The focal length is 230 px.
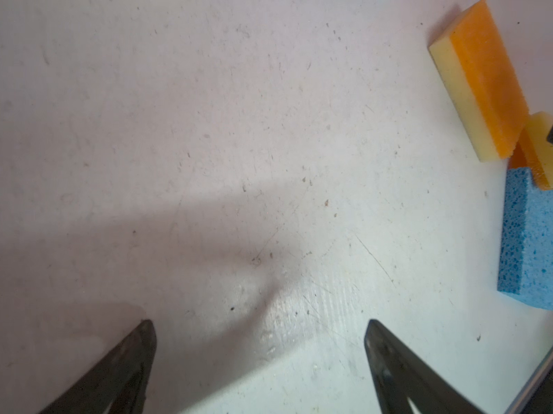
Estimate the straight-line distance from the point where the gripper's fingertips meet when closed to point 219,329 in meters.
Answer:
0.026

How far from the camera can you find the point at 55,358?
8.0cm

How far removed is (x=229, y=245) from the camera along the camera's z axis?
0.114 metres

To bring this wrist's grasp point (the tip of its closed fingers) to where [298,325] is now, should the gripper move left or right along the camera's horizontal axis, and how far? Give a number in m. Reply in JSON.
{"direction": "right", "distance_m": 0.020}

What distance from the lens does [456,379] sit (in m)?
0.199

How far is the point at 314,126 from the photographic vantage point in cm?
14.1

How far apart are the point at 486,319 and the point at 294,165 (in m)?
0.233

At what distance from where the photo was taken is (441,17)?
219 mm

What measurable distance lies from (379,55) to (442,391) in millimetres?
186

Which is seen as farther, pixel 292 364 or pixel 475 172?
pixel 475 172

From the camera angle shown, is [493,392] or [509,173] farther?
[509,173]

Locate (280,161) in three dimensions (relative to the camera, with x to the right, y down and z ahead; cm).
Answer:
(0.1, -2.4, 12.9)

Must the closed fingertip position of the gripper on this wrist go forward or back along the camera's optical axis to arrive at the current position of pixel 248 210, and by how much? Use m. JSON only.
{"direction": "forward", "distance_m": 0.024}

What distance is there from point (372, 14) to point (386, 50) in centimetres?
2.6

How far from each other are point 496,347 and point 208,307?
0.902 ft

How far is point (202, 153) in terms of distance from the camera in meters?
0.108

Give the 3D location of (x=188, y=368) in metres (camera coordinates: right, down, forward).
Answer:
(-0.040, 0.068, 0.103)

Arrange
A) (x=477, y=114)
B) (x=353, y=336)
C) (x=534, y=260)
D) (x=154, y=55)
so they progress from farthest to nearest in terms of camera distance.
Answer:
(x=534, y=260) → (x=477, y=114) → (x=353, y=336) → (x=154, y=55)

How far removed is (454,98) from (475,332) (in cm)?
19.2

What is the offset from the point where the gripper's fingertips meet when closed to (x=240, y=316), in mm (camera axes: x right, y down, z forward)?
(-10, 2, 21)

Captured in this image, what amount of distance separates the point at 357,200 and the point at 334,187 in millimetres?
21

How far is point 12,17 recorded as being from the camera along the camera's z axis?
0.078 m

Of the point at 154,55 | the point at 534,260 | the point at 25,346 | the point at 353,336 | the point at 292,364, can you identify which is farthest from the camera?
the point at 534,260

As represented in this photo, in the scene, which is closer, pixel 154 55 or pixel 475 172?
pixel 154 55

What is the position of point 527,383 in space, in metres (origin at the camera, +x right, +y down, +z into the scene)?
(0.251, 0.166, 0.256)

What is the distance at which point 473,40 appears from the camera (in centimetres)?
20.3

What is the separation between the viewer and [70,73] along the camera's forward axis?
0.280 ft
